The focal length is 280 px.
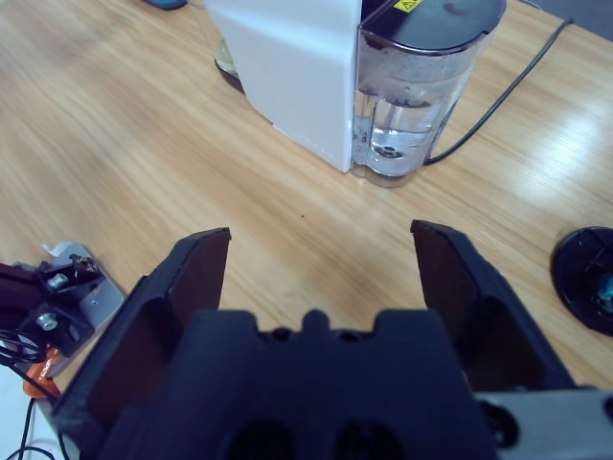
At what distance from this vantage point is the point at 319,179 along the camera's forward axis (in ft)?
1.128

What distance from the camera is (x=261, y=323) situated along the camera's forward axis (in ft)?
0.949

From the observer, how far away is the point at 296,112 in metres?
0.312

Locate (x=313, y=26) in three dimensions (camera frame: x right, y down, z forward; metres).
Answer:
(-0.001, -0.161, 0.209)

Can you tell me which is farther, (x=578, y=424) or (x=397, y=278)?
(x=397, y=278)

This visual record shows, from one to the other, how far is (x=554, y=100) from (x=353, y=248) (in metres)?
0.326

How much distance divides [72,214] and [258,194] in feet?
0.789

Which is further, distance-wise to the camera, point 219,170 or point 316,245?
point 219,170

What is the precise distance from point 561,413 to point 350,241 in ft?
0.887

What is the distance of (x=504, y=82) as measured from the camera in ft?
1.217

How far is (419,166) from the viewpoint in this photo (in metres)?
0.312

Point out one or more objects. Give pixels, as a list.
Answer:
- clear water tank [411,105]

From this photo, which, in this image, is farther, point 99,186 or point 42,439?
point 99,186

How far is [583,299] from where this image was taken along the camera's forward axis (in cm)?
26.3

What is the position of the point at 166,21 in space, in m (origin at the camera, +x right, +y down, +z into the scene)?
(-0.256, -0.384, 0.483)

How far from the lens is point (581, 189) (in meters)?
0.310

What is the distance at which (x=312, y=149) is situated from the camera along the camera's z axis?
0.348 metres

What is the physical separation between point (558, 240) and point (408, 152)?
0.184 m
